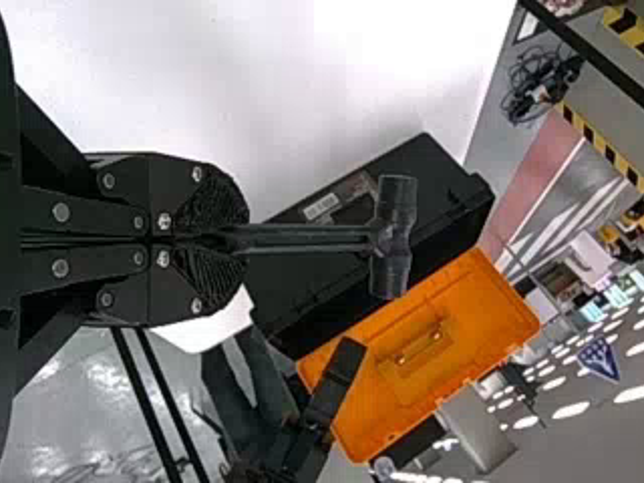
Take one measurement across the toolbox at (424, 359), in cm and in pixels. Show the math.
Real span ≈ 17.4 cm
Edge pixels: (389, 304), (448, 396)
Span in pixels = √((448 - 389)² + (396 - 304)²) = 109 px
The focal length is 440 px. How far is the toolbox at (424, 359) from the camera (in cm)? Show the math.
Distance from the camera = focal length · real span / span in pixels = 440 · 17.4 / 109 = 70.2 cm
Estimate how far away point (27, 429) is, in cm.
226.3
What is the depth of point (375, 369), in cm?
70.6
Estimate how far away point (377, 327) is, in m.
0.730
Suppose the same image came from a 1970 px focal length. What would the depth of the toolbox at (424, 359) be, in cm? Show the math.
Distance from the camera = focal length · real span / span in pixels = 1970 · 17.4 / 109 = 314.5 cm
